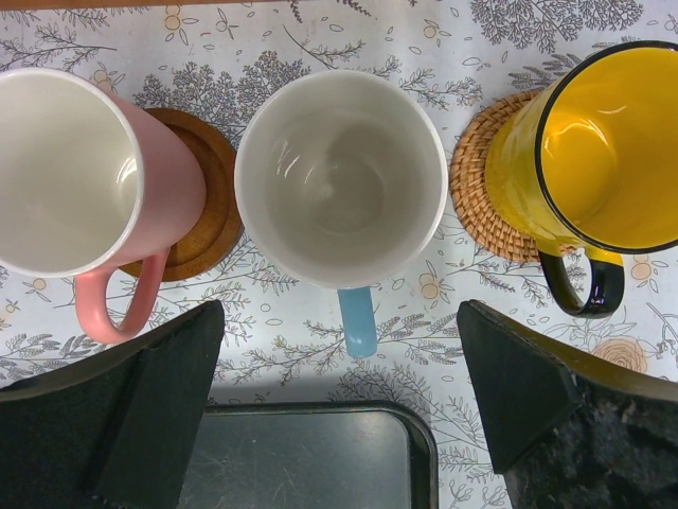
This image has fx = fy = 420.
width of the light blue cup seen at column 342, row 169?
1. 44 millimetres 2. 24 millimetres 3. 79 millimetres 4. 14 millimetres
3

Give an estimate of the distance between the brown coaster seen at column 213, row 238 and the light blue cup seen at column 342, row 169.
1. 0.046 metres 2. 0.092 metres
2

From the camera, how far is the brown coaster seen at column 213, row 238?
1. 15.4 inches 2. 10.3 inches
2

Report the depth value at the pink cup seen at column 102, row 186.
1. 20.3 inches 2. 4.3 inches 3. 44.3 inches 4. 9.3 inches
4

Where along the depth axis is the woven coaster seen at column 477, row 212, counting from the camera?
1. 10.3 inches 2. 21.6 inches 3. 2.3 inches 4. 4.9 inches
1

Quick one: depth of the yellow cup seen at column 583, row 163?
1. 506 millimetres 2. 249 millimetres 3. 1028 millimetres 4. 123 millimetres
2

